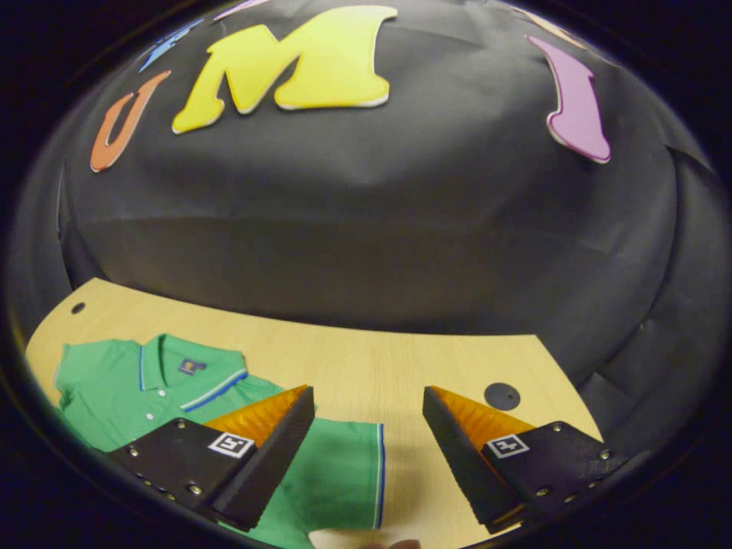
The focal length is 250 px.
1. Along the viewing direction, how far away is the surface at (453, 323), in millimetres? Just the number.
365
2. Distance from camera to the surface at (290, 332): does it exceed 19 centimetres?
yes
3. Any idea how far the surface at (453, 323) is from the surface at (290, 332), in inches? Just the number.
9.9
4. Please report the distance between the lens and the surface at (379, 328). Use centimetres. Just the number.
37.3
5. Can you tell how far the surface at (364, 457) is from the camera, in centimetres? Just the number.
16.9
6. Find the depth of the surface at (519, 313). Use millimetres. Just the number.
350
